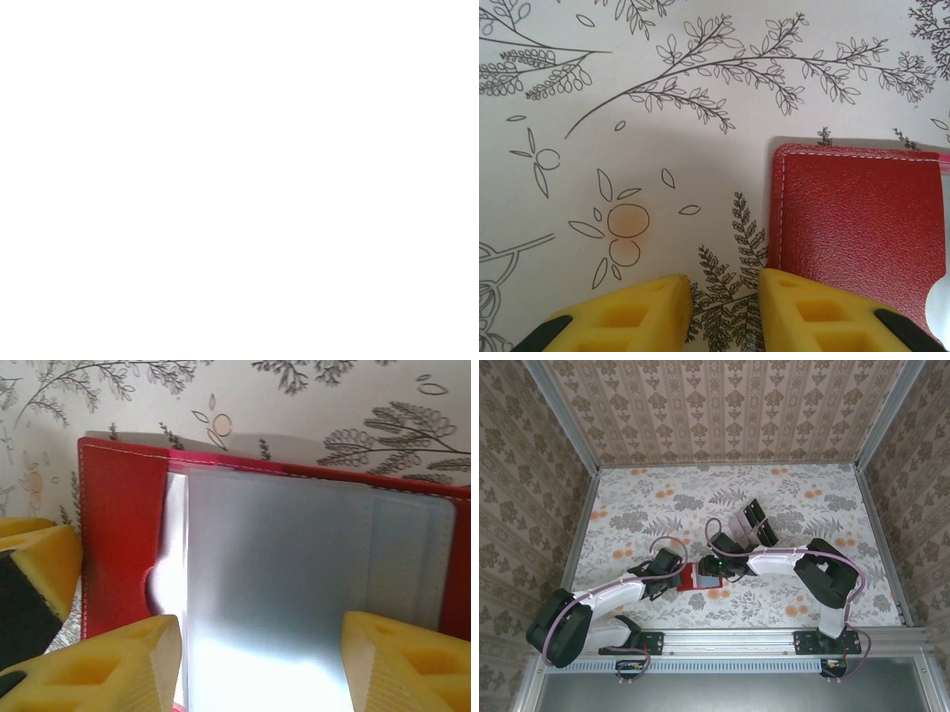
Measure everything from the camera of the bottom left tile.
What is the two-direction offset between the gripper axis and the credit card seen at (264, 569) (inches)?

Right 0.0in and up 0.3in.

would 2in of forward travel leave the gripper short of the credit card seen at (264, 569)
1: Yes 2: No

2

